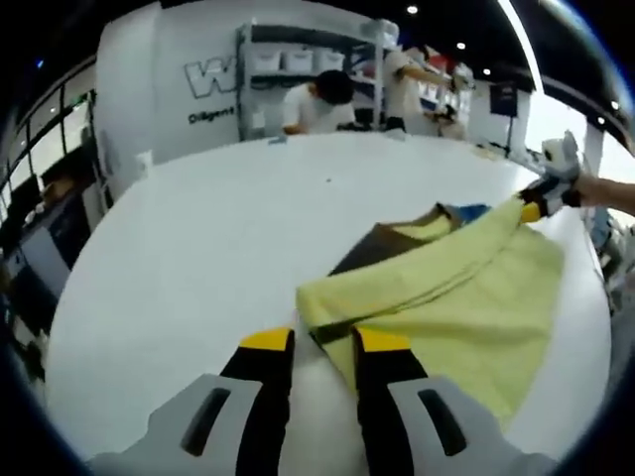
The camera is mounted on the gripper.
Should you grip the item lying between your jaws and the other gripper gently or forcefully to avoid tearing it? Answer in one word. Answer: Gently
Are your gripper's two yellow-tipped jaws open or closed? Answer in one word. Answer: Open
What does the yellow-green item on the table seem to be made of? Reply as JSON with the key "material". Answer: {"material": "fabric"}
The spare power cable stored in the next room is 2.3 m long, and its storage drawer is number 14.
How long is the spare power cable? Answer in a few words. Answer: 2.3 m long
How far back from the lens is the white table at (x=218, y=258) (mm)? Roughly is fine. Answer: Around 195 millimeters.
